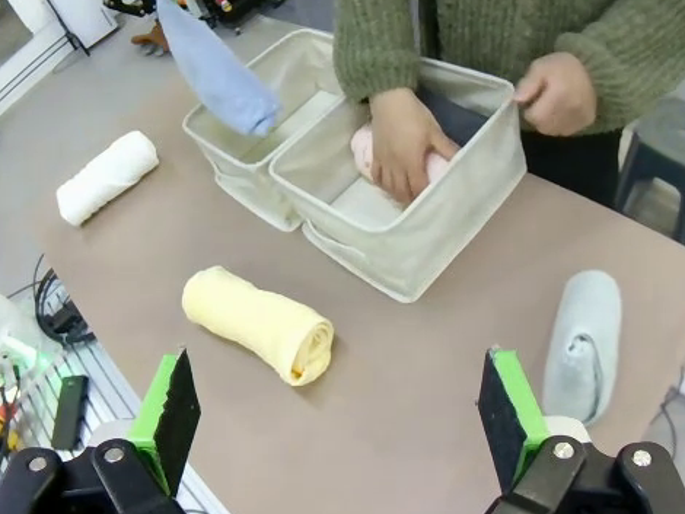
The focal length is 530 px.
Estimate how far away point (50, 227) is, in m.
1.00
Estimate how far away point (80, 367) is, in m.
0.94
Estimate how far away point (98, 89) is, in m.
3.30
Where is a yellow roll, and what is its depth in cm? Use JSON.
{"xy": [289, 335], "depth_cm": 57.7}
